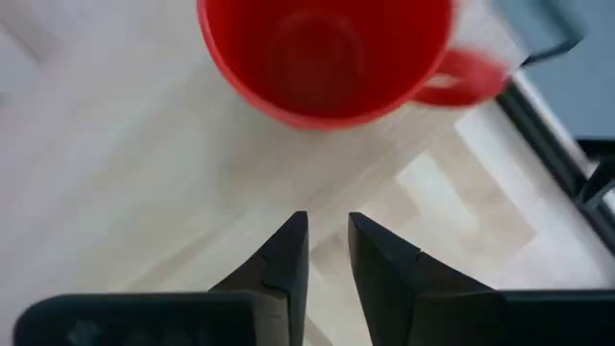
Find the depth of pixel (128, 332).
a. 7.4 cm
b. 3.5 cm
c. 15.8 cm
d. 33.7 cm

b.

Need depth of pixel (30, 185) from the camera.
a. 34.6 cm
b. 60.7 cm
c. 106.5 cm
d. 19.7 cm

d.

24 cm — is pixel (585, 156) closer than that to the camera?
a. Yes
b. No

b.

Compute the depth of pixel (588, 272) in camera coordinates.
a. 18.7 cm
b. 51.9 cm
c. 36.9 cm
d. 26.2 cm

c.

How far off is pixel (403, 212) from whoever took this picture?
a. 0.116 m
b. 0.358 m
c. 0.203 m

b.

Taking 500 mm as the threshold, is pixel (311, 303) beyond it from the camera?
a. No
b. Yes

a.

